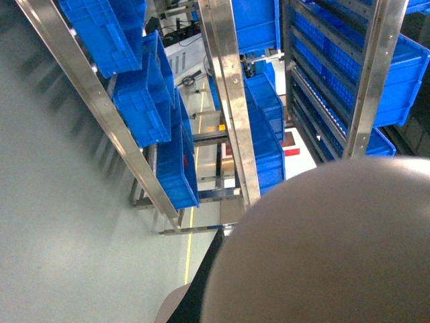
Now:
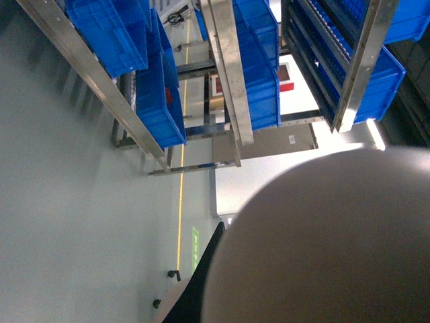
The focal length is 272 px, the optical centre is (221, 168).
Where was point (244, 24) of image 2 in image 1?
[254, 104]
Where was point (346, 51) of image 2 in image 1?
[342, 130]
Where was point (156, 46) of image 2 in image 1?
[177, 119]
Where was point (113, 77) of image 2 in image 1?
[140, 147]
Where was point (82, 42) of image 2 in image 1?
[121, 121]
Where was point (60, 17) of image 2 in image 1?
[108, 103]
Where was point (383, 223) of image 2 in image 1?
on the gripper
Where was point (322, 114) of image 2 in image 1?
hidden
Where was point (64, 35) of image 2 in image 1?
[107, 115]
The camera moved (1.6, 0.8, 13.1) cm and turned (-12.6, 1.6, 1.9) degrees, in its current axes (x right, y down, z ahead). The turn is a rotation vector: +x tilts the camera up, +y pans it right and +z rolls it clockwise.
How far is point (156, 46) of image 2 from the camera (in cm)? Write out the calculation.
In image 1: (177, 119)
Lens distortion: small
Corrected for the turn = (177, 119) rotated by (12.6, -1.6, -1.9) degrees = (163, 55)
Shift in y = 55 − 46 = 9 px, too small to triangulate
Estimated depth ≈ 161.1 cm
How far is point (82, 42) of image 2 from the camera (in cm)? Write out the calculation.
In image 1: (121, 121)
Lens distortion: small
Corrected for the turn = (121, 121) rotated by (12.6, -1.6, -1.9) degrees = (103, 59)
Shift in x = 103 − 82 = 21 px
Pixels from centre = 103 − 221 = -118 px
Depth = (focal length × move right − pixels from centre × move ahead) / shift = (272 × 1.6 − (-118) × 13.1) / 21 = (435.2 − (-1545.8)) / 21 = 1981 / 21 = 94.3 cm
